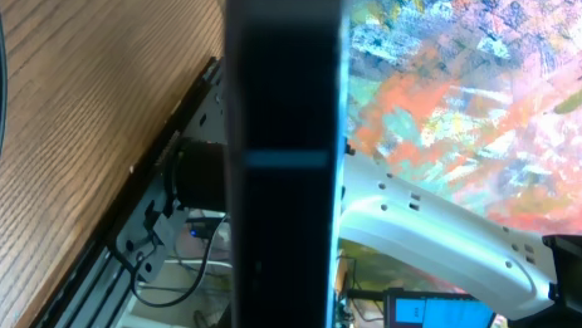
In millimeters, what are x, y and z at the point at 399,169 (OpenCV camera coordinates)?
(301, 14, 1147)

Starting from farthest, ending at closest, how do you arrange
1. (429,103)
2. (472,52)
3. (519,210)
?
1. (519,210)
2. (429,103)
3. (472,52)

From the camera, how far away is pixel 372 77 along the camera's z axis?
941mm

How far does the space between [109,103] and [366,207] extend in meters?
0.216

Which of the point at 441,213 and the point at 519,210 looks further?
the point at 519,210

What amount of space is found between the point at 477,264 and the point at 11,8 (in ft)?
1.183

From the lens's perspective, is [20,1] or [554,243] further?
[554,243]

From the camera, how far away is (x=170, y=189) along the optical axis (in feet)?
1.155

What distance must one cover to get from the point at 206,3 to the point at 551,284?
415mm

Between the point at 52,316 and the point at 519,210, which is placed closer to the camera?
the point at 52,316

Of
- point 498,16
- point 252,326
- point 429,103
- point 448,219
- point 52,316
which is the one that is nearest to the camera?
point 252,326

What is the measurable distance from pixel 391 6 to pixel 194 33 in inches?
20.14

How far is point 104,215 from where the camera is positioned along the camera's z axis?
324 millimetres

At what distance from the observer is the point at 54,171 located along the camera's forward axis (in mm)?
276

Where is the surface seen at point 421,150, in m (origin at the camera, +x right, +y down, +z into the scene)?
(0.339, -0.036, 1.069)

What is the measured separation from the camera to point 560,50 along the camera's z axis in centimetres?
77.8

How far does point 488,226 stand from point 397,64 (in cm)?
63.0

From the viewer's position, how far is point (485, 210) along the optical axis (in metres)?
1.179

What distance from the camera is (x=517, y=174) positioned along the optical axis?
1044 millimetres

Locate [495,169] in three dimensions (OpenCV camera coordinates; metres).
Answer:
(0.522, 0.013, 1.049)

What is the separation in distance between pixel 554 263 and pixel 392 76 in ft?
2.149

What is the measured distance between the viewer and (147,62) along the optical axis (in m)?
0.359

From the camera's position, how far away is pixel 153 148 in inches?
14.52
